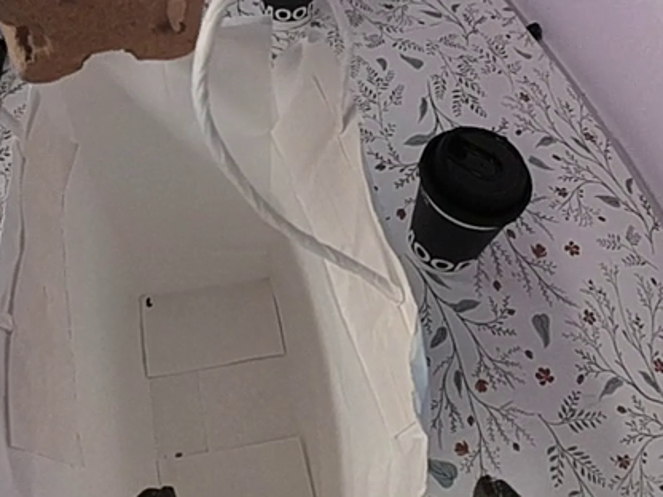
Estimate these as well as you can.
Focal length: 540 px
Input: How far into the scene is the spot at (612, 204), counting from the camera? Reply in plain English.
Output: 21.4 inches, roughly.
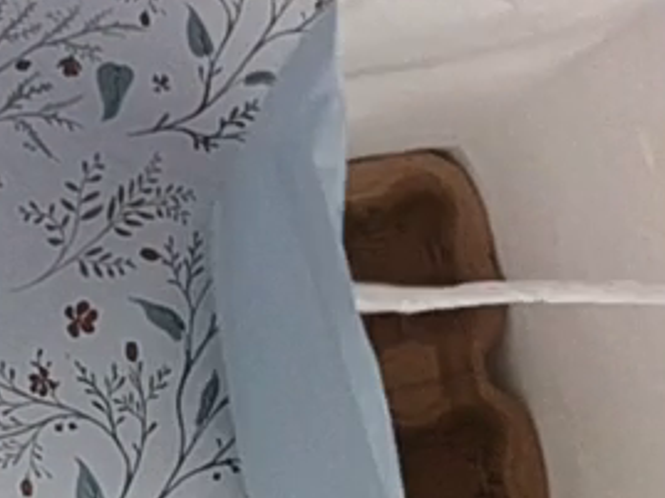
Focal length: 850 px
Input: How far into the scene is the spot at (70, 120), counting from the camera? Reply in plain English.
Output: 15.9 inches, roughly.
